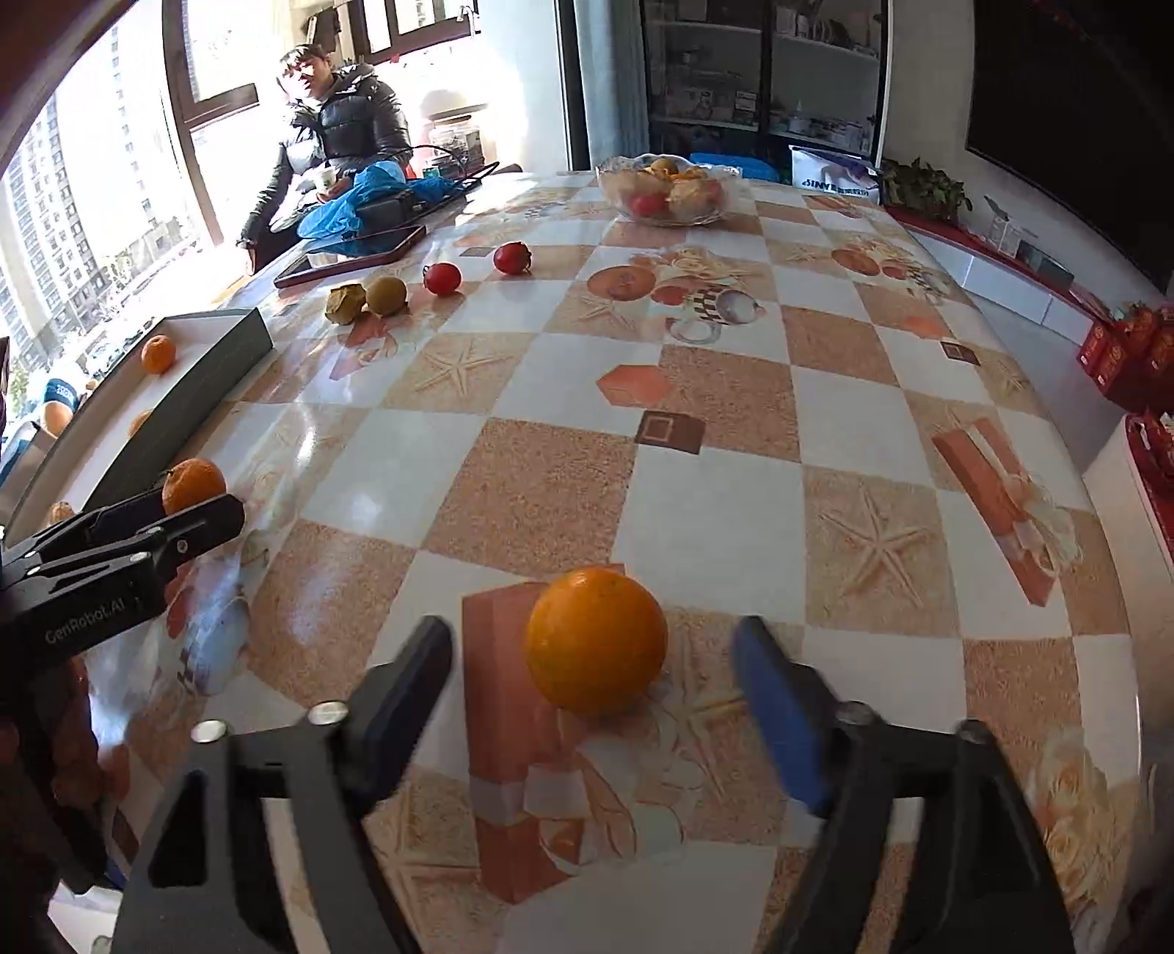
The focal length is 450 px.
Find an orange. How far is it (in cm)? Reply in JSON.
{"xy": [596, 634], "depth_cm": 9.5}
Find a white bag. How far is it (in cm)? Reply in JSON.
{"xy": [833, 173], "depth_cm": 107.8}
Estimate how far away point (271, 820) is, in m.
0.086
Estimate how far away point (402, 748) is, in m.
0.073
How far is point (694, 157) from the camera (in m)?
1.132
